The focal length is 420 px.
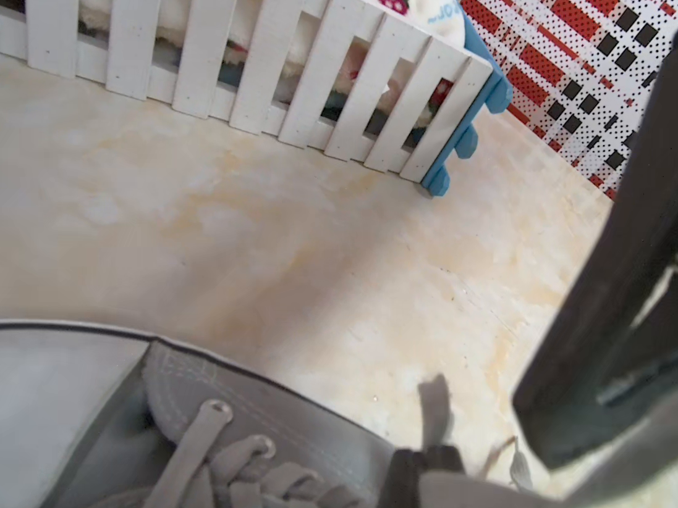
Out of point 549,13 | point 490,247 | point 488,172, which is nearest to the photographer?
point 490,247

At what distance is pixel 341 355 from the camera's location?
20.7cm

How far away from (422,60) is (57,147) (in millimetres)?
194

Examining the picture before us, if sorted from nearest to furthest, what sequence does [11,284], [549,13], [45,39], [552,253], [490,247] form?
[11,284] → [45,39] → [490,247] → [552,253] → [549,13]

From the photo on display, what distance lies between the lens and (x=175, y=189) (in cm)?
23.1

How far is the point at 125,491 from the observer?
0.384 feet

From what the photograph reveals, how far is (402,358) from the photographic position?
0.218 meters

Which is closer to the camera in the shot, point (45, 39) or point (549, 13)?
point (45, 39)

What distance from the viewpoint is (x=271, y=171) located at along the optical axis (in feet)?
0.874

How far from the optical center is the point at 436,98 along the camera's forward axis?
0.277 m

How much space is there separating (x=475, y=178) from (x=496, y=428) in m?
0.224

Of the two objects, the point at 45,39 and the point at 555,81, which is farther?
the point at 555,81

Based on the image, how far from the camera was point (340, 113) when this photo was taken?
0.285 meters

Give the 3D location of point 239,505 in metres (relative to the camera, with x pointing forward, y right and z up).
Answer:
(0.115, -0.024, -0.060)

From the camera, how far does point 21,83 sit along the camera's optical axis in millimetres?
235

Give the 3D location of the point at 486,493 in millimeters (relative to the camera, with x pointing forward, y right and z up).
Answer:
(73, 27, -41)

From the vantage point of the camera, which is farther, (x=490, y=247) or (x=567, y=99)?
(x=567, y=99)

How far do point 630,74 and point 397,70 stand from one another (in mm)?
432

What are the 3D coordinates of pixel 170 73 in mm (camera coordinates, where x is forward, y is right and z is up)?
(252, -90, 95)

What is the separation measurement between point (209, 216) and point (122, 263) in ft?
0.150

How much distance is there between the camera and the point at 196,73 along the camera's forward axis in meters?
0.251

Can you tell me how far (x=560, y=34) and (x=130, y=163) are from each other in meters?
0.549

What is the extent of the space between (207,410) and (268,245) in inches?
4.28
